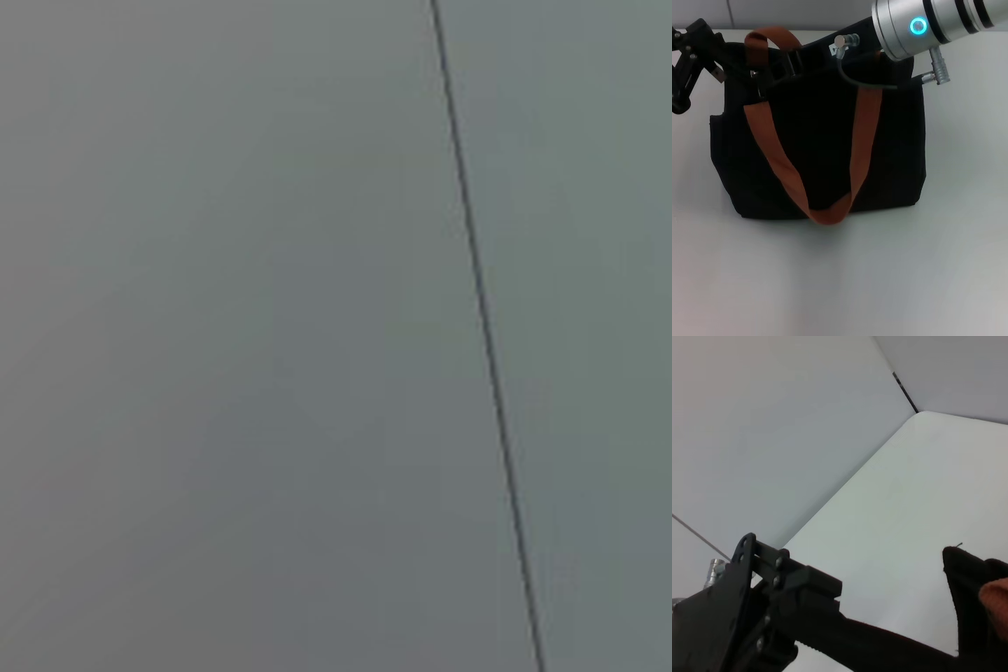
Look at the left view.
Input: i need the depth for the spot at (501,9)
(A) 0.749 metres
(B) 0.476 metres
Output: A
Input: Which is nearer in depth, the spot at (337,12) or the pale grey wall at (82,214)?
(A) the spot at (337,12)
(B) the pale grey wall at (82,214)
Output: B
Input: I'd like to know which is nearer the camera: the spot at (271,667) or the spot at (555,113).
(A) the spot at (271,667)
(B) the spot at (555,113)
Output: A
